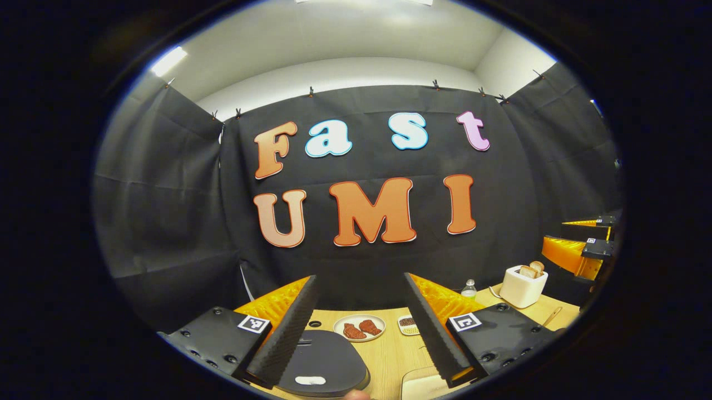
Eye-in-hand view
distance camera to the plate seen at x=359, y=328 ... 0.531 m
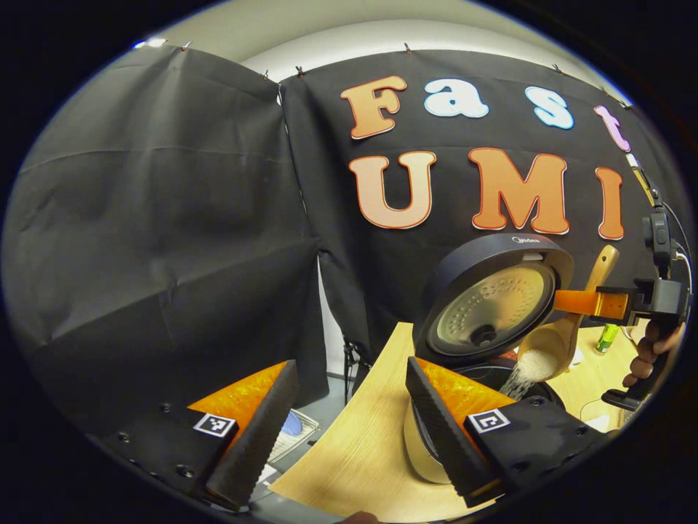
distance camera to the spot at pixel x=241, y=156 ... 0.652 m
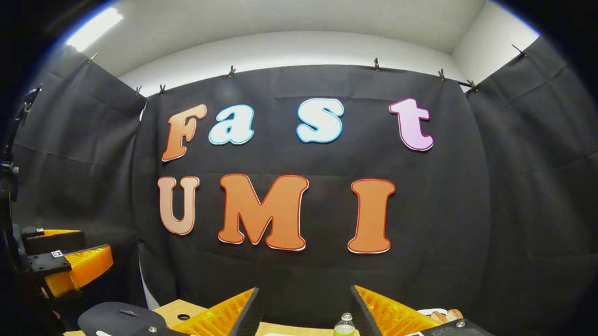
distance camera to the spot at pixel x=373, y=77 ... 0.900 m
